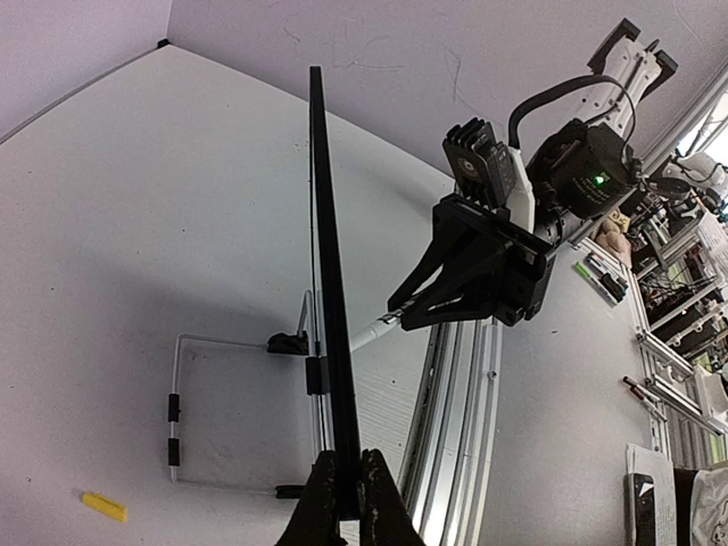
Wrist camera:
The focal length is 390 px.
Advance the TCP 14 centimetres along its approach direction: would it remain short of the yellow marker cap? Return a boolean.

False

Relative to the hand, does the yellow marker cap fall on the left or right?

Left.

What vertical offset, in the gripper frame, lies between the yellow marker cap and the gripper's approach axis? Measure in centimeters. A rough figure will do.

Down 20 centimetres.

